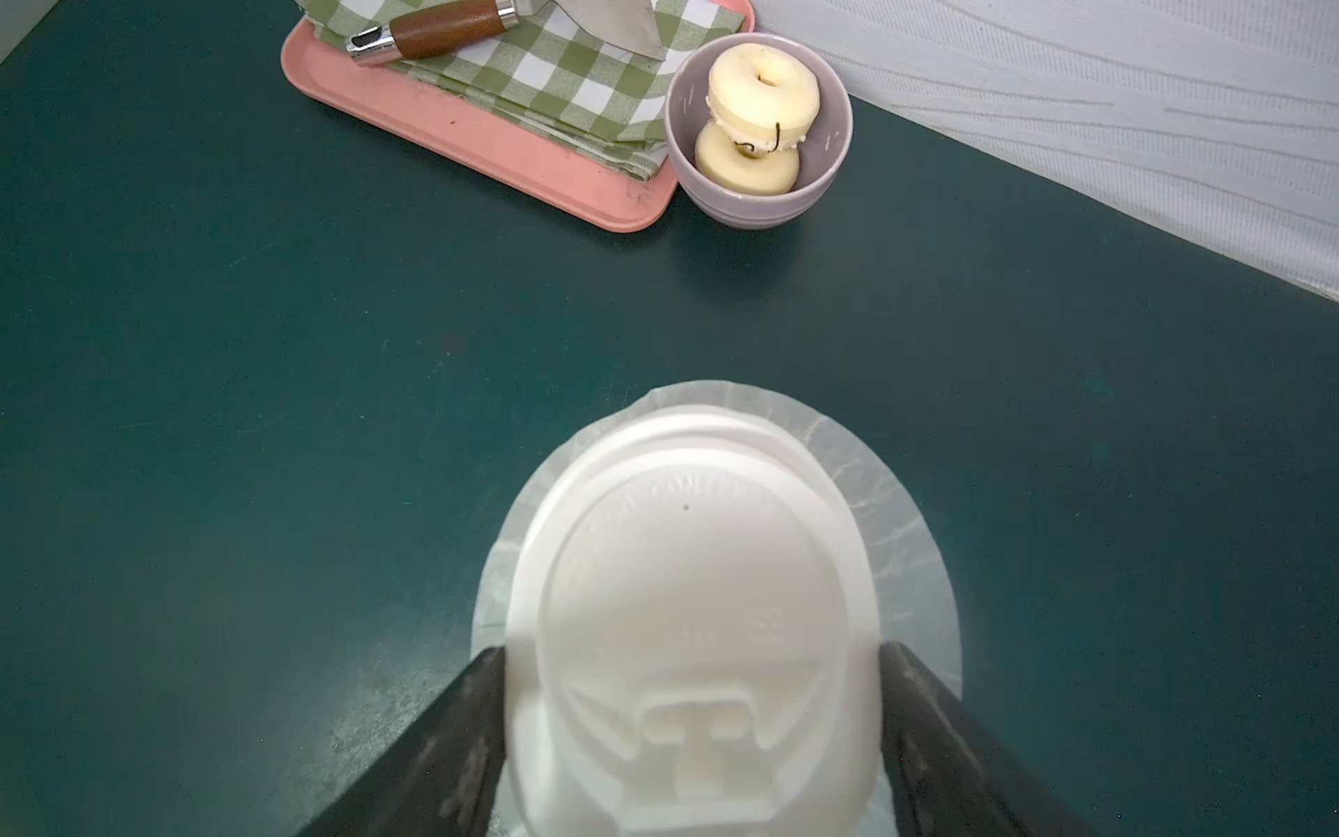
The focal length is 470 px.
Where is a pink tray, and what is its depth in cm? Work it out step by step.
Position in the image: (508, 155)
Opposite edges: (281, 54), (665, 208)
Size in the image = √((665 − 281)² + (208 − 54)²) = 414 px
True size ≈ 32.2 cm
Depth = focal length × true size / size in the image = 470 × 32.2 / 414 = 36.6 cm
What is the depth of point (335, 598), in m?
0.280
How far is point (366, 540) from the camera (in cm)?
28.9
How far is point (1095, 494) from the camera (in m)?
0.314
